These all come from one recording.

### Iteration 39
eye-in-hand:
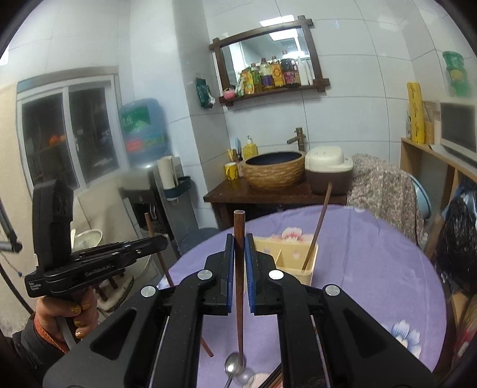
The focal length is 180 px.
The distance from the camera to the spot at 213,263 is 9.1 cm.
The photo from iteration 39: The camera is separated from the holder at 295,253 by 31.8 cm.

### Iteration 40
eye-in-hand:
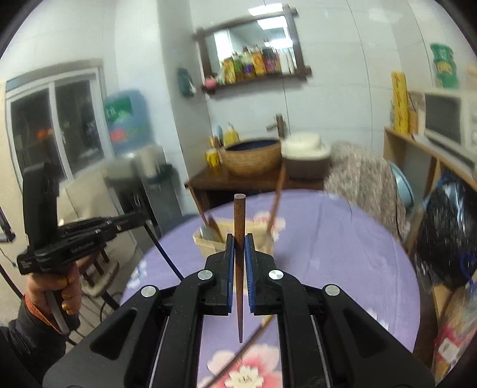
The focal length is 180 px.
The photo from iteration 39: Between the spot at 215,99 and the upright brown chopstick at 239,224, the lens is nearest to the upright brown chopstick at 239,224.
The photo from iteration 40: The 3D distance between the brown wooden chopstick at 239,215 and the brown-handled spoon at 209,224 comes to 25.0 cm.
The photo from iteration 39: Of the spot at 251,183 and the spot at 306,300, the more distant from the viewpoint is the spot at 251,183.
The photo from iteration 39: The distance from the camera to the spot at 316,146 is 112.7 cm.
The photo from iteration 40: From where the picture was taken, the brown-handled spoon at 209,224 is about 37.3 cm away.
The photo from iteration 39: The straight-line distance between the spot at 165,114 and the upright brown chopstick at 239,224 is 113.2 cm.
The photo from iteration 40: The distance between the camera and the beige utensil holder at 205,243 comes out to 32.2 cm.
